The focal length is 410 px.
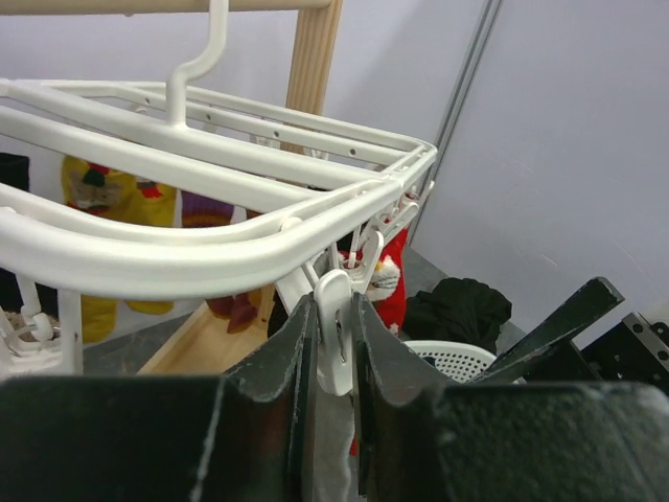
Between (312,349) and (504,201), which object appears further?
(504,201)

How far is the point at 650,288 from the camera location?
774mm

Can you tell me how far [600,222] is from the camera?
0.813 m

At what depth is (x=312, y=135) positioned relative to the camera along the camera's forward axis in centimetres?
32.8

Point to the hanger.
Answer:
(125,261)

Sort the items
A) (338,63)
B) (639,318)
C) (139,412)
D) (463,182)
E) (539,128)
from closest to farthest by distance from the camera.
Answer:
1. (139,412)
2. (639,318)
3. (338,63)
4. (539,128)
5. (463,182)

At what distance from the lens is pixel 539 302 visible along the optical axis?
0.948 m

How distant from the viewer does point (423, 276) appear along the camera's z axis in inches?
41.39

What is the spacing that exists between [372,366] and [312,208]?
0.086 metres

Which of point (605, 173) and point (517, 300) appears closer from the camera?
point (605, 173)

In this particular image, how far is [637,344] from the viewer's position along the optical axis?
266 mm

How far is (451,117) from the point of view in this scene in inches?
39.11

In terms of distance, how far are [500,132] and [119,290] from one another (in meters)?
0.971

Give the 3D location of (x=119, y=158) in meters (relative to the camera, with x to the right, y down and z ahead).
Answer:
(-0.119, -0.051, 0.218)

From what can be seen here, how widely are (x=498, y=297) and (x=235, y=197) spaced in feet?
2.662

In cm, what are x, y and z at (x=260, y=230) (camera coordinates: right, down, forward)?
(-2.6, -0.7, 13.2)

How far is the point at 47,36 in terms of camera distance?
468mm

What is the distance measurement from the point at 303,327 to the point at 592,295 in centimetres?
23.8
